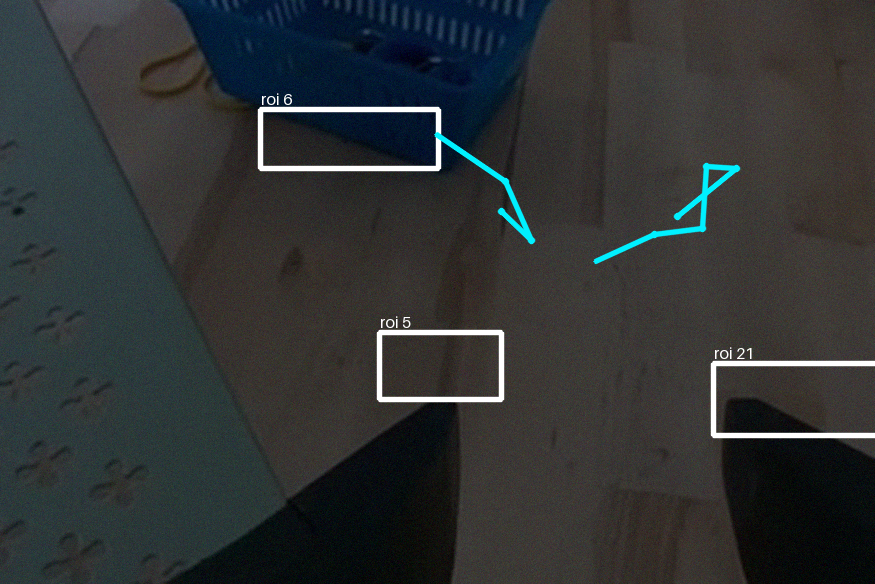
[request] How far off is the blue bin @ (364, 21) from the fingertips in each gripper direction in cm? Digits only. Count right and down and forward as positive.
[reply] (-9.6, -3.3, 37.4)
